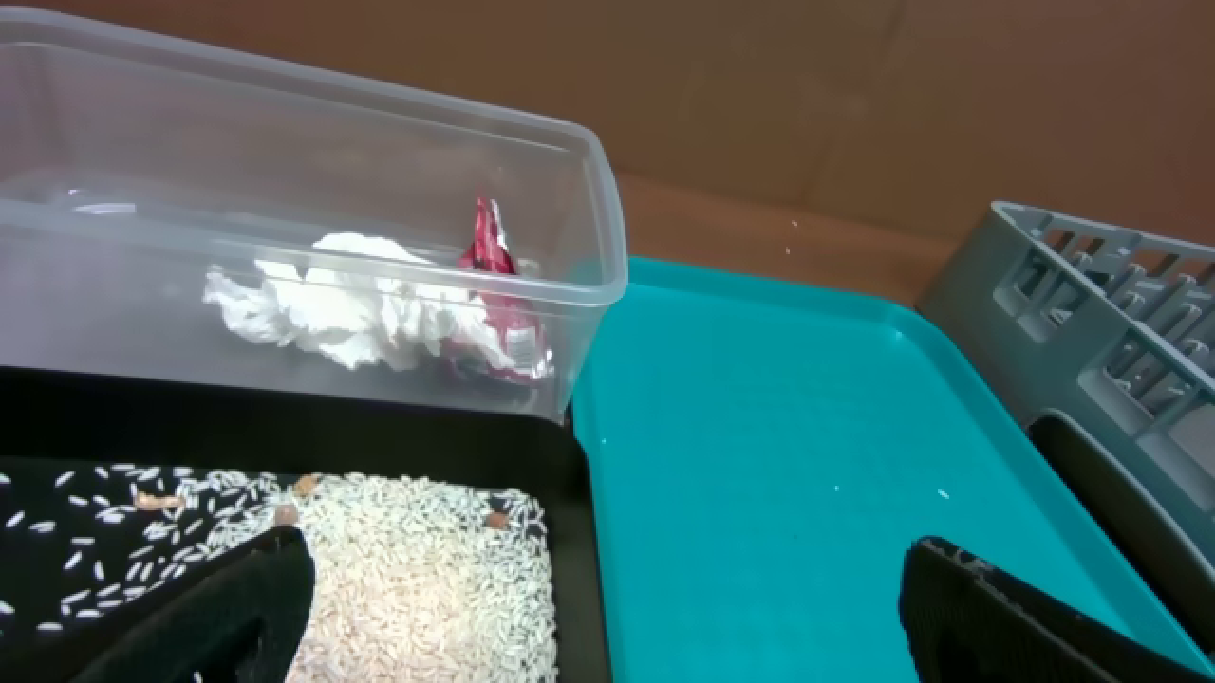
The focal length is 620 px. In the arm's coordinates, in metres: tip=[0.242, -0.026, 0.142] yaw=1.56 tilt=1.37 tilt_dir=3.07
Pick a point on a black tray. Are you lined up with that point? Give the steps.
Black tray: at (95, 418)
Spot straight below the gripper: below the image
Offset right in the image ≈ -0.169 m
Offset up in the image ≈ 0.113 m
Image right, in the arm's axes = (cos(yaw), sin(yaw)) = (cos(1.56), sin(1.56)) = (0.011, 1.000)
Image up, in the arm's axes = (-sin(yaw), cos(yaw)) = (-1.000, 0.011)
Move = offset right × image right + offset up × image up = -0.169 × (0.011, 1.000) + 0.113 × (-1.000, 0.011) = (-0.115, -0.168) m
Target = tip + move = (0.242, -0.026) + (-0.115, -0.168) = (0.127, -0.194) m
Length of the move = √((-0.115)² + (-0.168)²) = 0.204 m
Lined up (within 0.02 m)? 0.204 ≥ 0.02, so no
